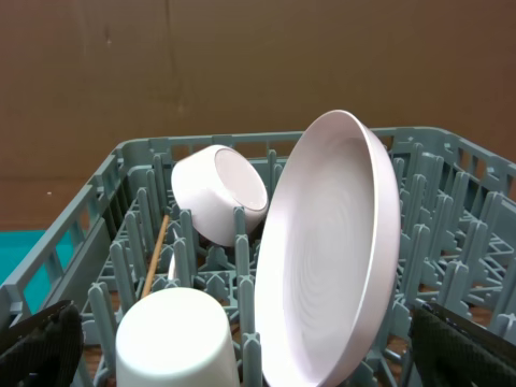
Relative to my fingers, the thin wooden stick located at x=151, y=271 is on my left.
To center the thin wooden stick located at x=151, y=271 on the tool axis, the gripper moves 10.2 cm left and 15.7 cm down.
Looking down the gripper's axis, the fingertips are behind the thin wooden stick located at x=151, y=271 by 22.6 cm.
